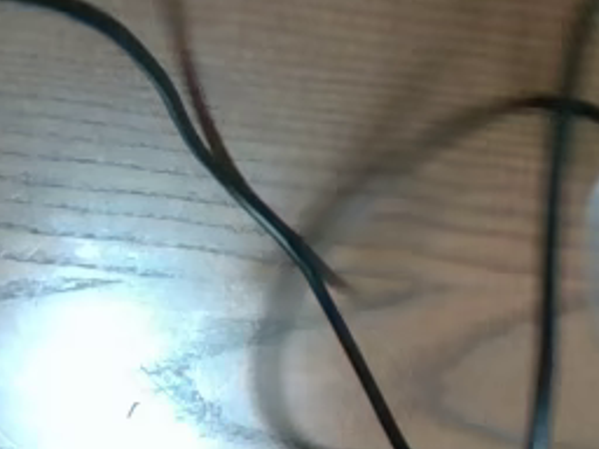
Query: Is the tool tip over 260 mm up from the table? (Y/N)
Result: N
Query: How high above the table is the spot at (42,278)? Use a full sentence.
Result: Relative to the table, the height of the spot at (42,278) is 0 mm.
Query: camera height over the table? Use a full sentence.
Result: The lens's height over the table is 232 mm.
